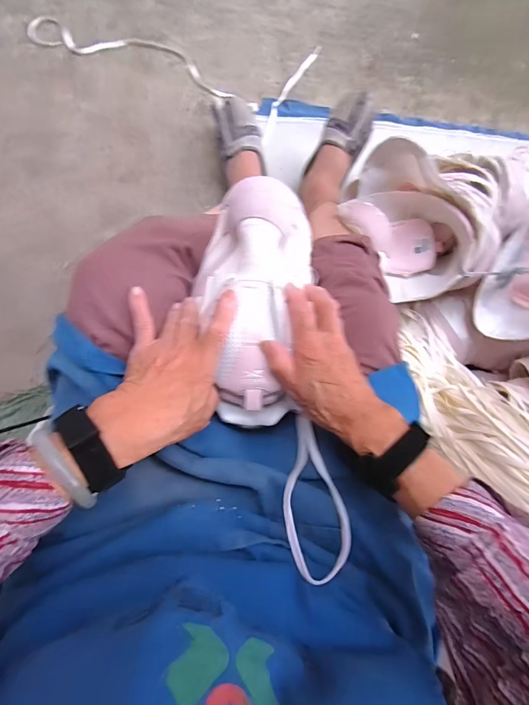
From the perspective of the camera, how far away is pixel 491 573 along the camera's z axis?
0.247 metres

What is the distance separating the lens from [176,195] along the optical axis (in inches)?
29.34

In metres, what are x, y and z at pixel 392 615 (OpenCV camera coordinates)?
(0.112, 0.231, 0.323)

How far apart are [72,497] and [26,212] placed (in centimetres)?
66.9

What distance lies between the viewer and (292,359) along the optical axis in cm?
34.6

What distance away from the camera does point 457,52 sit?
0.858 m

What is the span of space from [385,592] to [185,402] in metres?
0.247

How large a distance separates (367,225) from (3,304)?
0.678 meters

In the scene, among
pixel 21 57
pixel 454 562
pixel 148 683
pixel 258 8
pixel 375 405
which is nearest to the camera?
pixel 148 683

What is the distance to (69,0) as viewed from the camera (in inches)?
29.98

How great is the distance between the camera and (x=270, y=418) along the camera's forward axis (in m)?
0.395

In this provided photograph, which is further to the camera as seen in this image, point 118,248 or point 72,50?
point 72,50

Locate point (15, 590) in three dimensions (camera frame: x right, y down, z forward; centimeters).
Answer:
(-20.0, 19.1, 29.6)

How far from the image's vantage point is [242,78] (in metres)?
0.789

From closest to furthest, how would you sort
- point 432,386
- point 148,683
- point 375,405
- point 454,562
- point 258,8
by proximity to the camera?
point 148,683 → point 454,562 → point 375,405 → point 432,386 → point 258,8

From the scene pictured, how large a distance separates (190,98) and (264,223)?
599mm

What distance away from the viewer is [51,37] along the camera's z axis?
754 millimetres

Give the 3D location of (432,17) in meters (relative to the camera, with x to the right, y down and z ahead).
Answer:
(0.389, -0.778, 0.855)

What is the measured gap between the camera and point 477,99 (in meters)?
0.872

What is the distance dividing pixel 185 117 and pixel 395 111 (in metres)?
0.449

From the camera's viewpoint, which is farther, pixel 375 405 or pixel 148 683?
pixel 375 405

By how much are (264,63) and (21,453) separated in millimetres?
907

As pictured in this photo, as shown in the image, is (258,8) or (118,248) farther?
(258,8)
